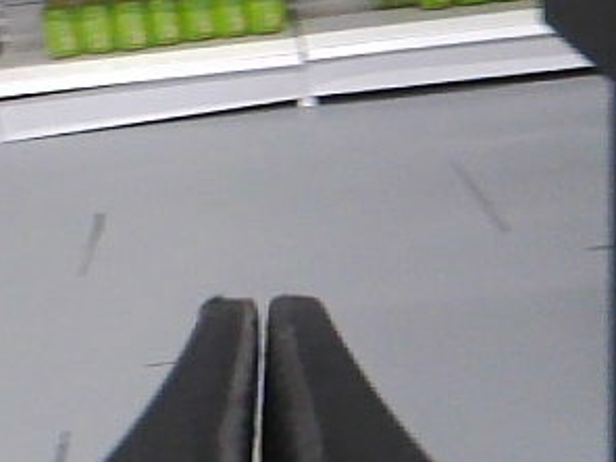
[request] How far into the scene is the surface at column 13, row 21, counting from the camera? I need it in m. Reply in plain English.
[reply] As far as I can tell, the surface at column 13, row 21 is 3.01 m from the camera.
[request] Camera distance of the surface at column 100, row 192? I need it in m. Reply in plain English.
[reply] The z-distance from the camera to the surface at column 100, row 192 is 2.42 m.
[request] the depth at the surface at column 125, row 215? I need it in m. Reply in plain English.
[reply] The picture puts the surface at column 125, row 215 at a depth of 2.30 m.
[request] What distance separates the surface at column 479, row 180 from the camera? I need it in m. Reply in plain English.
[reply] Seen from the camera, the surface at column 479, row 180 lies at a depth of 2.31 m.
